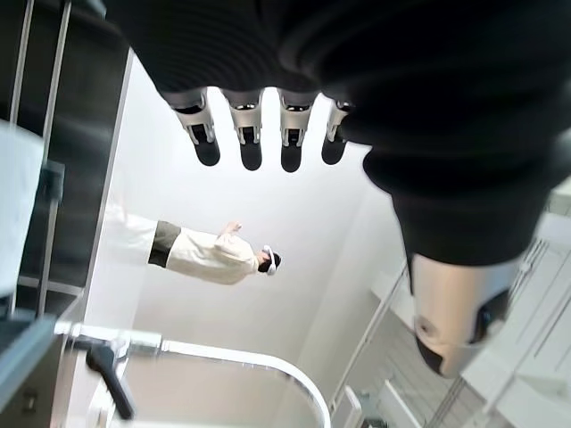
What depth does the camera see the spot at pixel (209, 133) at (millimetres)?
150 mm
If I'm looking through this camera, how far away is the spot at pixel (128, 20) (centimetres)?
6.3 cm
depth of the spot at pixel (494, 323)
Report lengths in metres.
0.065 m
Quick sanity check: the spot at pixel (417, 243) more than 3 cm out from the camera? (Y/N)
Y
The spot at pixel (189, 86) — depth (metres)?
0.088 m
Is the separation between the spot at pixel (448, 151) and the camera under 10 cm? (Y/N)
Y
